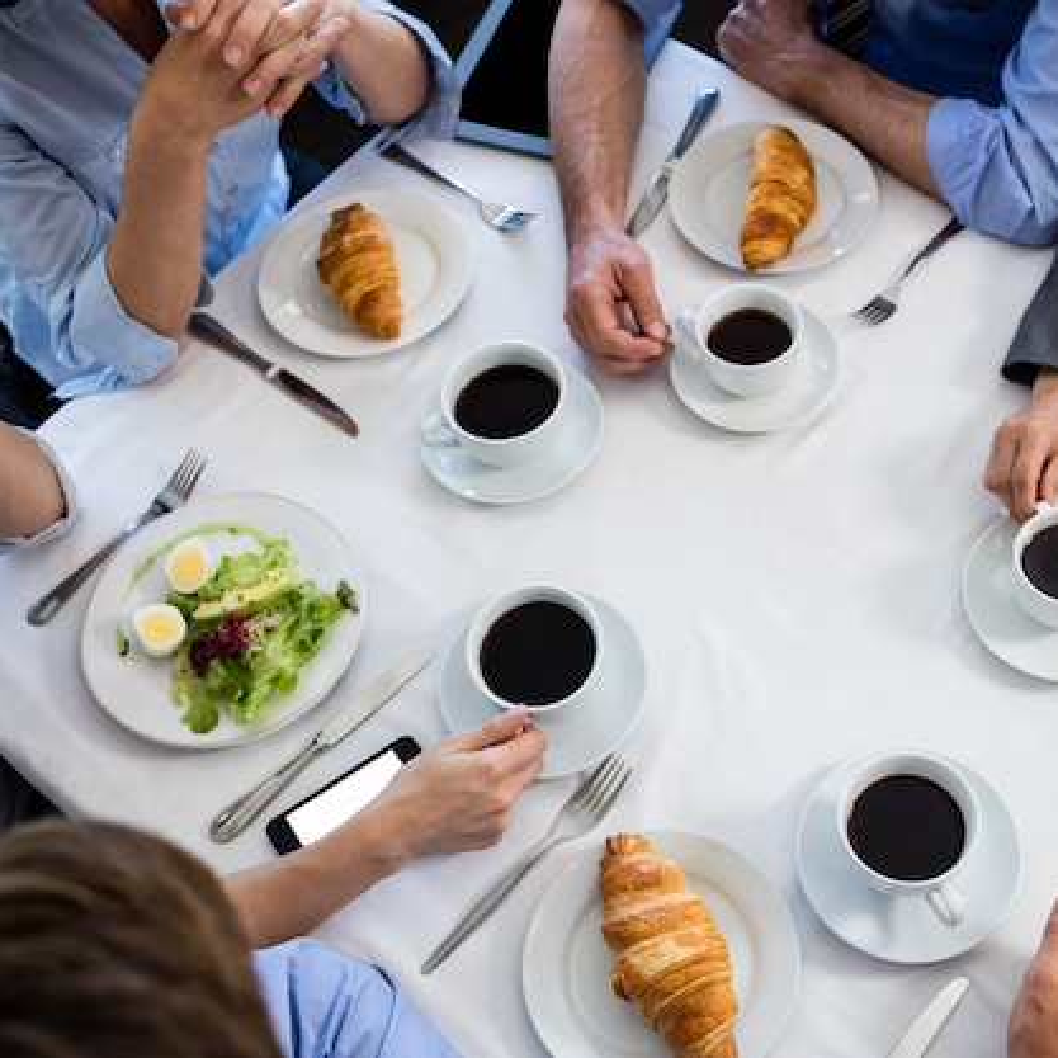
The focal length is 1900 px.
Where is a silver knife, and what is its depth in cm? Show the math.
Position in the image: (318, 744)
Opposite edges: (209, 835), (432, 650)
Size in the image = √((432 − 209)² + (835 − 650)²) = 290 px
True size ≈ 20.0 cm
Depth = focal length × true size ÷ size in the image = 1900 × 20.0 ÷ 290 = 131.0 cm
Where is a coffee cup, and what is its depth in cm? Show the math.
Position in the image: (909, 828)
Opposite edges: (881, 754), (950, 924)
Size in the image = √((950 − 881)² + (924 − 754)²) = 183 px
True size ≈ 11.8 cm
Depth = focal length × true size ÷ size in the image = 1900 × 11.8 ÷ 183 = 122.5 cm
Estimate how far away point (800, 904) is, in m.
1.245
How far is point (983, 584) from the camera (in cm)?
133.7
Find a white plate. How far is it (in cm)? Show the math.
Position in the image: (150, 676)
Opposite edges: (92, 688), (343, 539)
Size in the image = √((343 − 92)² + (688 − 539)²) = 292 px
True size ≈ 20.6 cm
Depth = focal length × true size ÷ size in the image = 1900 × 20.6 ÷ 292 = 134.0 cm
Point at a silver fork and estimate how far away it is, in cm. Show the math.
Position in the image: (559, 833)
Opposite edges: (424, 973), (625, 762)
Size in the image = √((625 − 424)² + (973 − 762)²) = 291 px
True size ≈ 19.6 cm
Depth = focal length × true size ÷ size in the image = 1900 × 19.6 ÷ 291 = 128.0 cm
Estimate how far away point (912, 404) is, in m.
1.420
